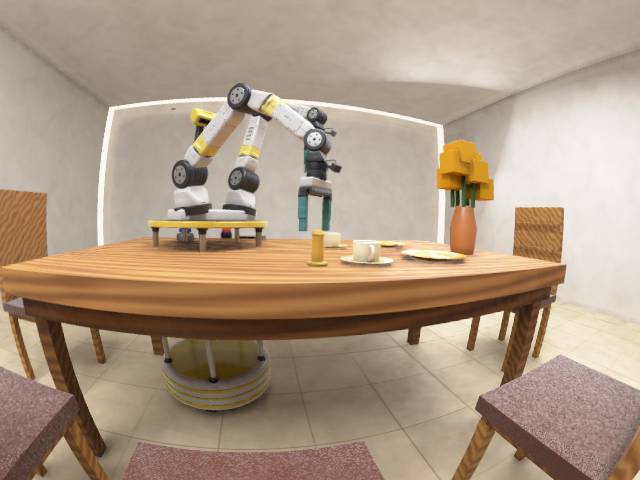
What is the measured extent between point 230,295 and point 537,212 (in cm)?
201.8

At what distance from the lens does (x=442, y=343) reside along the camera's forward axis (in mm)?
1816

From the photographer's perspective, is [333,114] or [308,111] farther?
[333,114]

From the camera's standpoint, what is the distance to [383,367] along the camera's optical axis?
1531mm

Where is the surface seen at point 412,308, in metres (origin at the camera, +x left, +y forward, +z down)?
(-0.226, 0.612, 0.167)

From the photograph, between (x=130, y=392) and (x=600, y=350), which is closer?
(x=130, y=392)

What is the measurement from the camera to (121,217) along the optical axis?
423.5 centimetres

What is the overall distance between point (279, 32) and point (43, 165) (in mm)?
3635

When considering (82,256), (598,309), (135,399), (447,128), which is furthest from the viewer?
(447,128)

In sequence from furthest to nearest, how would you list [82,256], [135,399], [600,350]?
1. [600,350]
2. [135,399]
3. [82,256]

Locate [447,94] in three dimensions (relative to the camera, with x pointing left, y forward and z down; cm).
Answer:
(-211.7, 363.4, -241.6)

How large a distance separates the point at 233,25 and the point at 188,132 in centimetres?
270.7

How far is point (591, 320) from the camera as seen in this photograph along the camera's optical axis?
5.610ft

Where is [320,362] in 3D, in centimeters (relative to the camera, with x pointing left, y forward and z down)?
(-0.3, 160.4, 79.1)

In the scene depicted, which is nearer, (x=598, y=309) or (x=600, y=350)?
(x=600, y=350)

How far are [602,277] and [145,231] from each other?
282.13 inches

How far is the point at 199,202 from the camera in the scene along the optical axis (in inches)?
39.02

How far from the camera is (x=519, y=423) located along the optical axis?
38.4 centimetres

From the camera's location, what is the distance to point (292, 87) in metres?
3.894

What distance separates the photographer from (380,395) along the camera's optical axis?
123.5cm

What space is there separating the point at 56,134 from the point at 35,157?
571 mm

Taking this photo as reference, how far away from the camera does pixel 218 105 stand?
4463mm

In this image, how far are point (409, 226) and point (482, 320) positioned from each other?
11.318 feet
